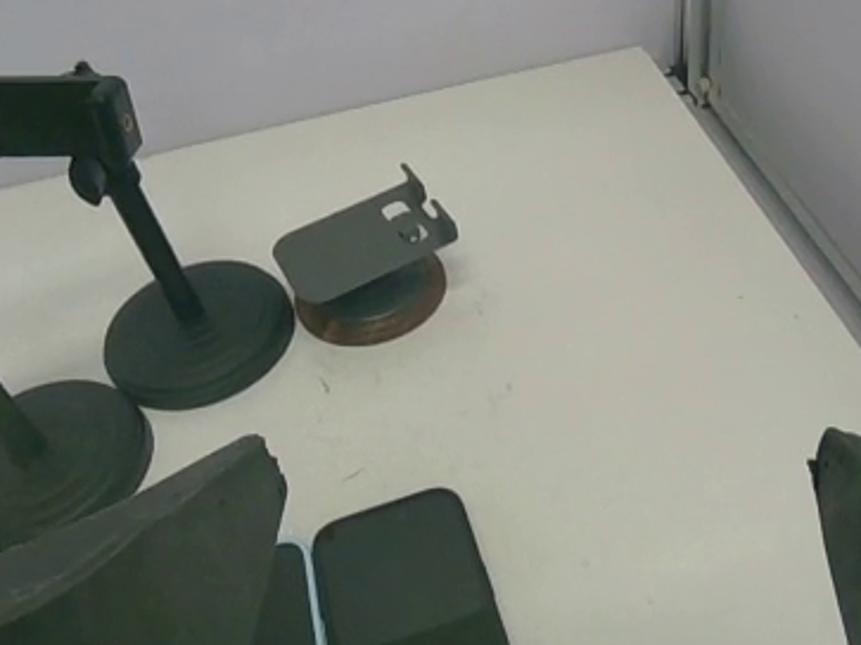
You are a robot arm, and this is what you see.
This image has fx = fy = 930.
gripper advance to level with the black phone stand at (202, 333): 26.6 centimetres
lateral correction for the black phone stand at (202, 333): Left
